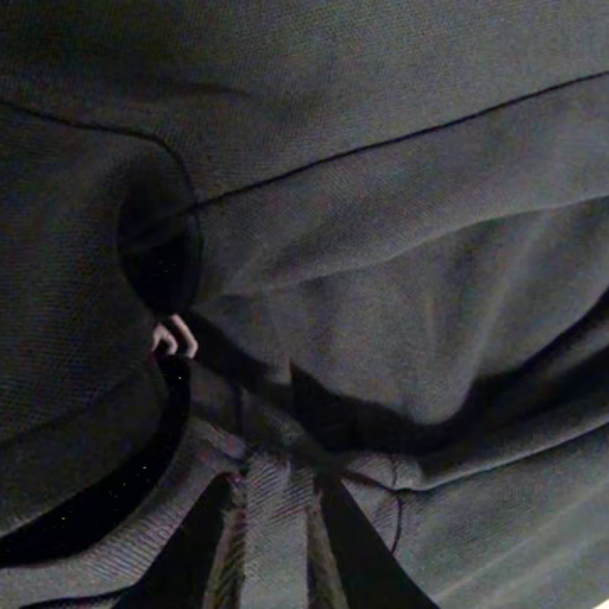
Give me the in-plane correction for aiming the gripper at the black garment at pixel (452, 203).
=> I'd say 4.7 centimetres right and 3.4 centimetres up.
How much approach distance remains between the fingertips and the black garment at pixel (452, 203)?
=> 6.4 centimetres more.
